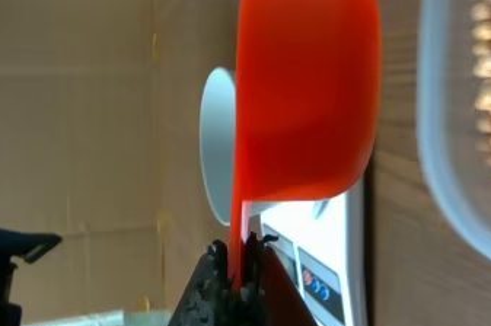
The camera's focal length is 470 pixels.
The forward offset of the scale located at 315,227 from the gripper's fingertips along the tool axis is 217 mm.
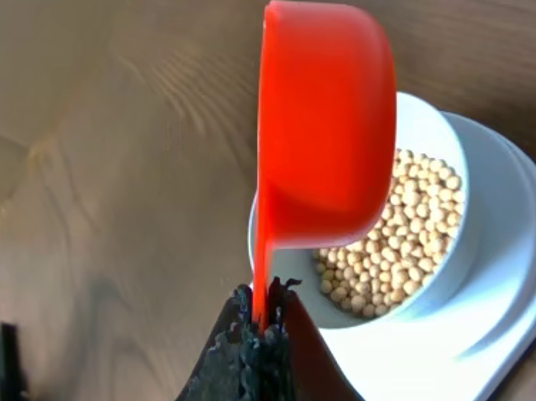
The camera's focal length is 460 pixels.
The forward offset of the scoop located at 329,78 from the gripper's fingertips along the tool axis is 24 mm.
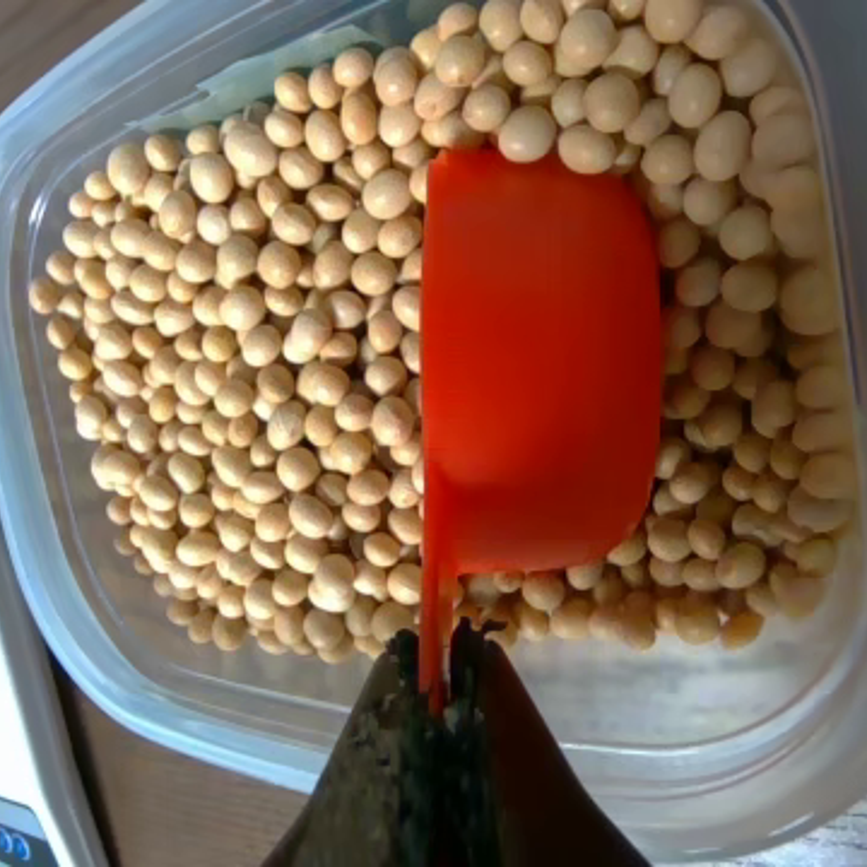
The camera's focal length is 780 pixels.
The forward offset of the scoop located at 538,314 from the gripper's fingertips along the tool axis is 24 mm.
